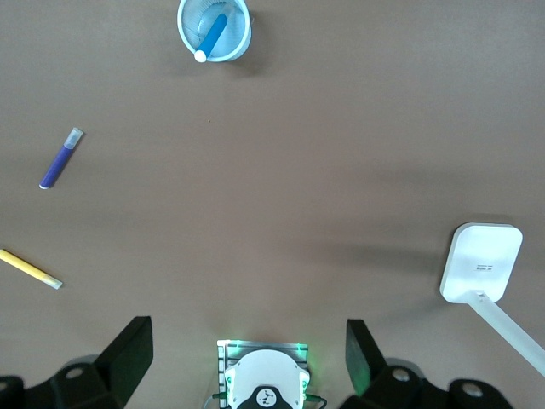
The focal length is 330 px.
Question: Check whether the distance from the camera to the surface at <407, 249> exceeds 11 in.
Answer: yes

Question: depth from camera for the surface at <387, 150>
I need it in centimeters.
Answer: around 56 cm

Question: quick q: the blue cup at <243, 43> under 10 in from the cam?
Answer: no

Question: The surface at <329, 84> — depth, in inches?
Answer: around 21 in

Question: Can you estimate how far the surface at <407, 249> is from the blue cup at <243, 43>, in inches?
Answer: around 18 in

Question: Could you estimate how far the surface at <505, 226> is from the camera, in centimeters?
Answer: around 59 cm

